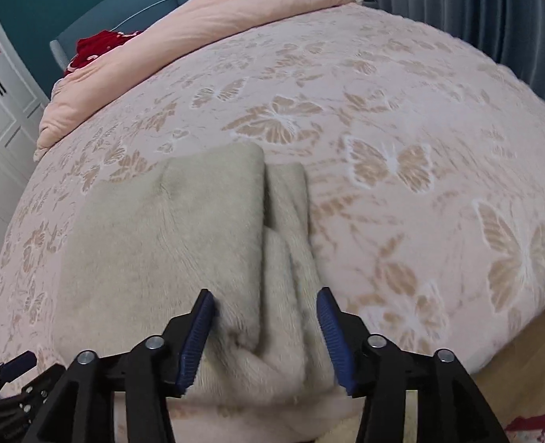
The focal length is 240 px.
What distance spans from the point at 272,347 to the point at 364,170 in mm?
202

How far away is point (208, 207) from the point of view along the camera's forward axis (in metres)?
0.183

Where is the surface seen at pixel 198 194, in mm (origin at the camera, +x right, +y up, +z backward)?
(-60, 22, -194)

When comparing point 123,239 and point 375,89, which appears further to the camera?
point 375,89

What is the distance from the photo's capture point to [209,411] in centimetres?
15.5

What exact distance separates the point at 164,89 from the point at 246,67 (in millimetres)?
259

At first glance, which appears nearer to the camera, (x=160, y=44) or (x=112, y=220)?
(x=112, y=220)

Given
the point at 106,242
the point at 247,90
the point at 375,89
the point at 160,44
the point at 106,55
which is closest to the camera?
the point at 106,242

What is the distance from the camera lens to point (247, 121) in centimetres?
35.6

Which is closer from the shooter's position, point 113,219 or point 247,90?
point 113,219

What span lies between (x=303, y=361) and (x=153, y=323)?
0.099 m

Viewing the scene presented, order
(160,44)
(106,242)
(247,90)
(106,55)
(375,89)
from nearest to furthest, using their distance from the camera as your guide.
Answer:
(106,242), (375,89), (247,90), (160,44), (106,55)

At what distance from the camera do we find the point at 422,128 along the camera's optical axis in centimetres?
26.9

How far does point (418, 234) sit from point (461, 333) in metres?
0.098

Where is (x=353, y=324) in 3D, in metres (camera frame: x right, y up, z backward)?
(0.031, -0.039, -0.085)

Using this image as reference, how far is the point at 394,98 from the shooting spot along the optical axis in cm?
31.9

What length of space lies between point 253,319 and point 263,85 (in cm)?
43.4

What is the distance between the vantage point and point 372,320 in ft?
0.542

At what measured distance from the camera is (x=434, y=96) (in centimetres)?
30.8

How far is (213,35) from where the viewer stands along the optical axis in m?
0.771

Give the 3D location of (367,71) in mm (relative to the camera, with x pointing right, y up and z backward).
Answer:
(186, 293, -387)

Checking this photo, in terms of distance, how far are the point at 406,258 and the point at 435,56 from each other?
22.33 inches

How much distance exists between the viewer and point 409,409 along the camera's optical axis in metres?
0.119
